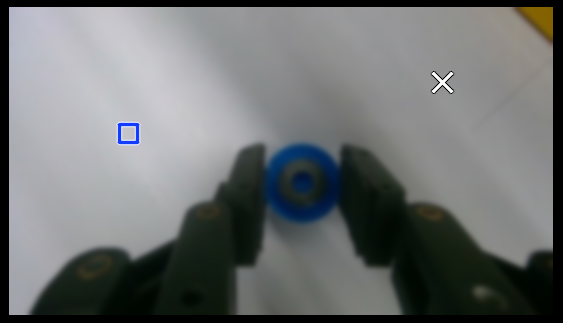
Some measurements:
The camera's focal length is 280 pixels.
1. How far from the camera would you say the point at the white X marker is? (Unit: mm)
135
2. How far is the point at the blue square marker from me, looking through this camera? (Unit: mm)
121
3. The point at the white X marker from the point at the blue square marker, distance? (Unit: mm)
147
